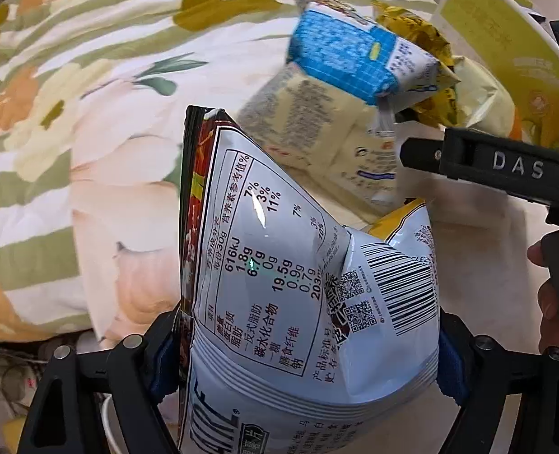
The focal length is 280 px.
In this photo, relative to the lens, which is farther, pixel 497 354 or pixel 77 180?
pixel 77 180

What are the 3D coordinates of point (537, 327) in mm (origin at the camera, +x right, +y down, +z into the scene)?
(220, 95, 152)

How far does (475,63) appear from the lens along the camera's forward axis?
0.543ft

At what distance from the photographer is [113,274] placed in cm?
13.6

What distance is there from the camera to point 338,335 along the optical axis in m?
0.063

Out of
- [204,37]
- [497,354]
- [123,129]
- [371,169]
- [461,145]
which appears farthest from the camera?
[204,37]

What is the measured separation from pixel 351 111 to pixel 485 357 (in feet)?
0.347

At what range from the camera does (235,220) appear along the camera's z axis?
0.066 m

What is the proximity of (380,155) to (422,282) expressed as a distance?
0.072 metres

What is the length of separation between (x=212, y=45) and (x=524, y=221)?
0.559 m

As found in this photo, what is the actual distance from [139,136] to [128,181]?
0.111ft

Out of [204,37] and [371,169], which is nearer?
[371,169]

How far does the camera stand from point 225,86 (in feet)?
0.616

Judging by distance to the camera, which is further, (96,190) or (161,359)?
(96,190)

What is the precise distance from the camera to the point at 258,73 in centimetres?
19.6

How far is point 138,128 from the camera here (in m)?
0.167

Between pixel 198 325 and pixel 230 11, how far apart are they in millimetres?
646

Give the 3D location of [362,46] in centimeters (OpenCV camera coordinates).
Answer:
(3.4, -7.8, 9.8)

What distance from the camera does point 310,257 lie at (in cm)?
6.5

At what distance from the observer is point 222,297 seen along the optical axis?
0.064 m

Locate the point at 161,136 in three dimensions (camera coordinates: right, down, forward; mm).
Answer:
(-80, -59, 167)

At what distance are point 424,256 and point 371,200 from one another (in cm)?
7.3

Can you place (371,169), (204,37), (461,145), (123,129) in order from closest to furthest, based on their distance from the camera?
(461,145), (371,169), (123,129), (204,37)
